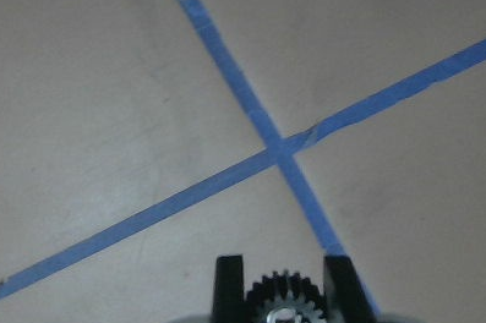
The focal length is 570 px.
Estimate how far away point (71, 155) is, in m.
0.307
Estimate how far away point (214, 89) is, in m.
0.295
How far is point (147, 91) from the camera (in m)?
0.296
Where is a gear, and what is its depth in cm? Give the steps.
Location: (285, 306)
Opposite edges: (251, 320), (323, 312)
Apparent size = sqrt((323 - 251)**2 + (320 - 312)**2) = 72 px
Real size ~ 1.7 cm
Distance = focal length * real size / apparent size = 570 * 1.7 / 72 = 13.5 cm
